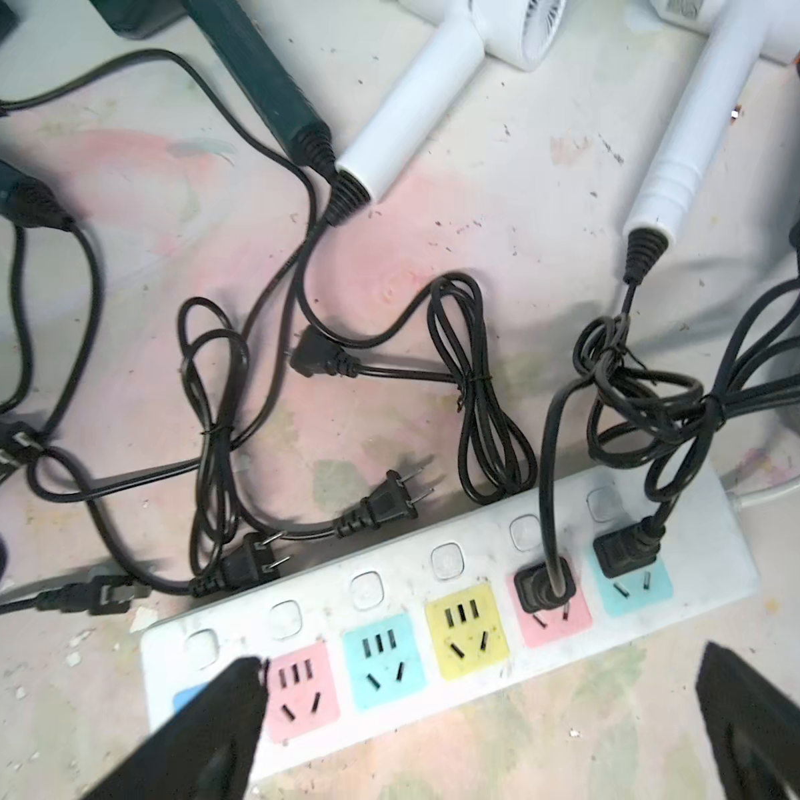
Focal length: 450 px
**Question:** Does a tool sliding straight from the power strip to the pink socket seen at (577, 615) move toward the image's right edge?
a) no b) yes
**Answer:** a

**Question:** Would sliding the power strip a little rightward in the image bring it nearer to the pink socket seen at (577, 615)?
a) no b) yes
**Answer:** a

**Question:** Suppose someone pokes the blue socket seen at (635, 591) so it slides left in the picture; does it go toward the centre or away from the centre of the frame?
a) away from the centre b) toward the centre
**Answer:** b

